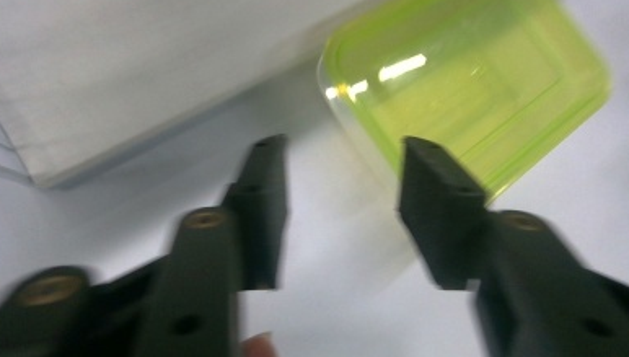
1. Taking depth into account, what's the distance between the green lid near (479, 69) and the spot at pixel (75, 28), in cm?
24.1 centimeters.
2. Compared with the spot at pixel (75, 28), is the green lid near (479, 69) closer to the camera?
No.
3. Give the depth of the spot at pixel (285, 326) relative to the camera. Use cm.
18.1 centimeters.
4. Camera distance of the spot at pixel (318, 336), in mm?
184 millimeters.
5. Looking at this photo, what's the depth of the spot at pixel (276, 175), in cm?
9.3 centimeters.
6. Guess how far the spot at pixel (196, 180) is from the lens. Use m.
0.187 meters.
